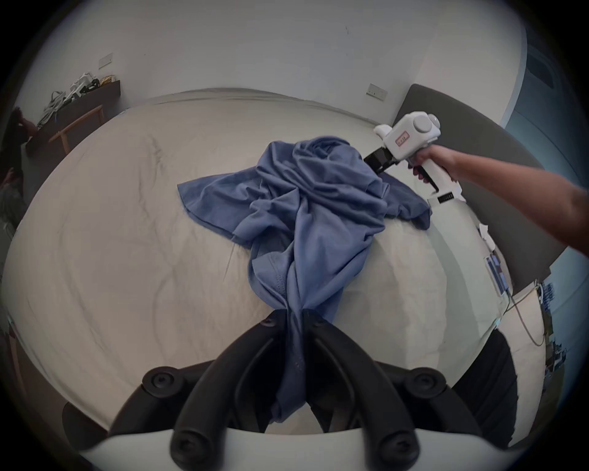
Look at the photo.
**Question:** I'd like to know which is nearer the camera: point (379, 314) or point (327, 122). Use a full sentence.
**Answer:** Out of point (379, 314) and point (327, 122), closest to the camera is point (379, 314).

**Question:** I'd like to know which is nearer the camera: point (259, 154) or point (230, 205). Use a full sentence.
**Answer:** Out of point (259, 154) and point (230, 205), closest to the camera is point (230, 205).

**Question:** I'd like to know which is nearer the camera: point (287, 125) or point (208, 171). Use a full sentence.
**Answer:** Out of point (287, 125) and point (208, 171), closest to the camera is point (208, 171).

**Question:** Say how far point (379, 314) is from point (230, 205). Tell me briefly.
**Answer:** The distance of point (379, 314) from point (230, 205) is about 24.1 cm.

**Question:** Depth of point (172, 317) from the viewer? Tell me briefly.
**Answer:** The photo places point (172, 317) at a depth of 13.2 cm.

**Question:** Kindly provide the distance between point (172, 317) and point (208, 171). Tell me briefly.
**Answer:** The Euclidean distance from point (172, 317) to point (208, 171) measures 23.9 cm.

